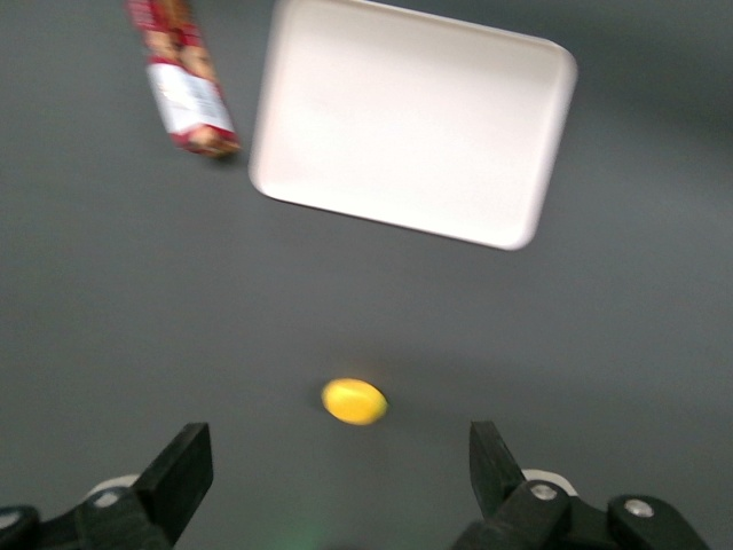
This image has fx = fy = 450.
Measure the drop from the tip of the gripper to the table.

The tips are 45.6 cm up.

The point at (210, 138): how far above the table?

Its height is 6.5 cm.

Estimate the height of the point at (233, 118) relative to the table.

It's 0.0 cm up.

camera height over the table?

The camera is at 60.8 cm.

